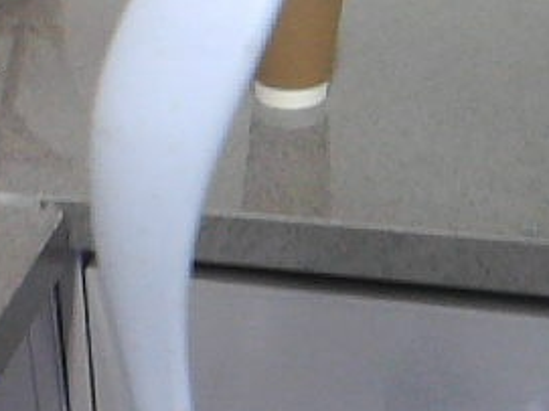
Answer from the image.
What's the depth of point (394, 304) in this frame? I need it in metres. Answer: Roughly 0.690 m from the viewpoint.
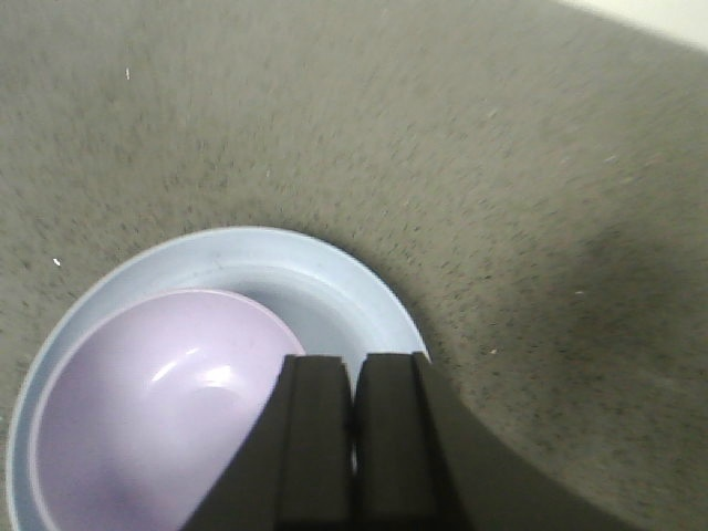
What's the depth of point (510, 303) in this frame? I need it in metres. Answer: Roughly 0.349 m from the viewpoint.
